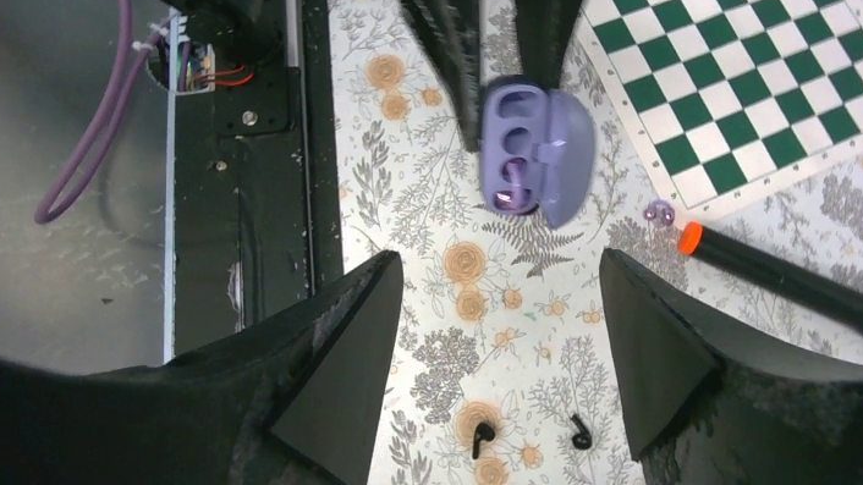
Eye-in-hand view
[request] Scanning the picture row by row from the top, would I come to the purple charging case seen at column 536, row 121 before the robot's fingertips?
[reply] Yes
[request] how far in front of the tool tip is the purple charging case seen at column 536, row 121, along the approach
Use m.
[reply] 0.084 meters
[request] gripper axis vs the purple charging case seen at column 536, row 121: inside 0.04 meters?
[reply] Yes
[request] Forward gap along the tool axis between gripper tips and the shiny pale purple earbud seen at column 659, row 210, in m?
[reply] 0.250 meters
